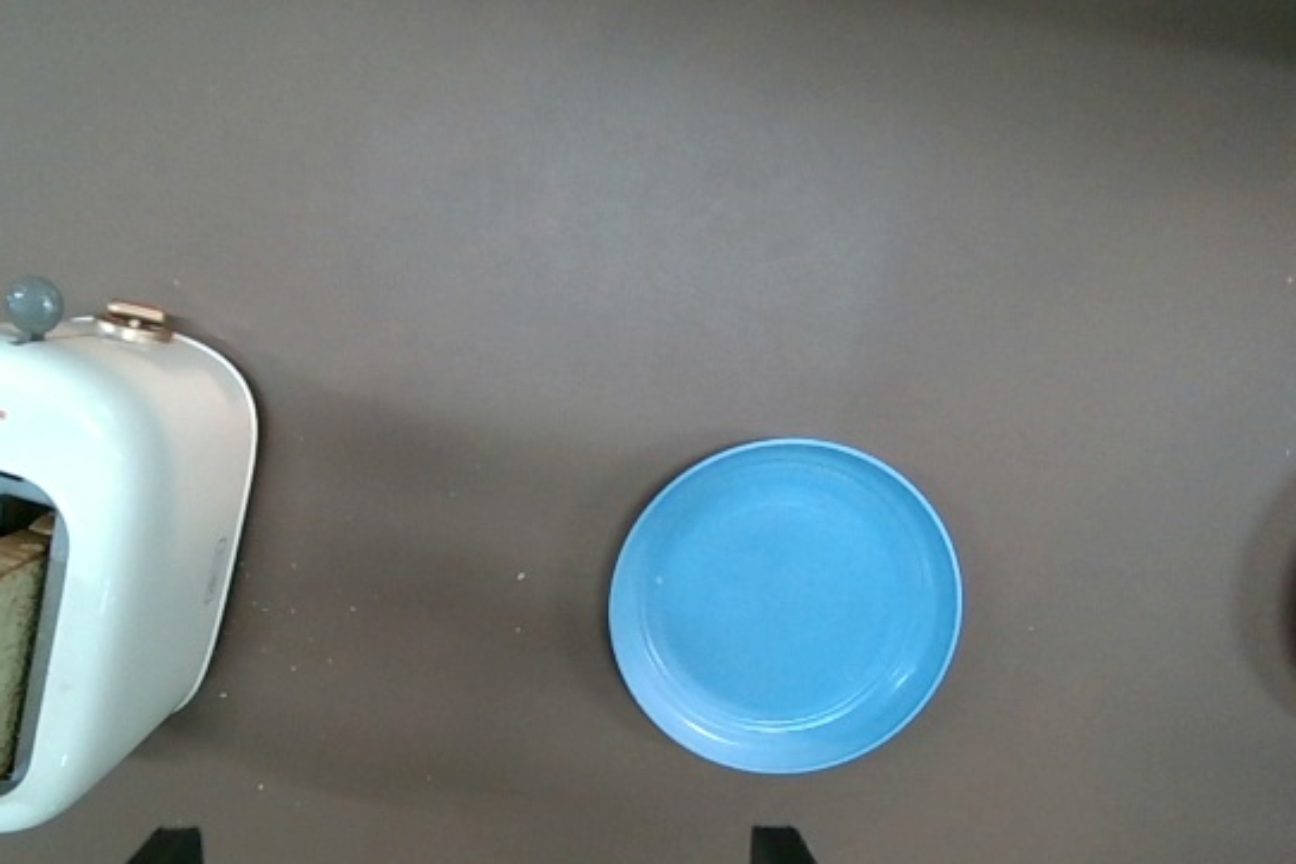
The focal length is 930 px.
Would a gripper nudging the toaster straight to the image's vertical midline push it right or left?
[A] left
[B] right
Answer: B
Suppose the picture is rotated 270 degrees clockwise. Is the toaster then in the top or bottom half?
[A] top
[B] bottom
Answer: B
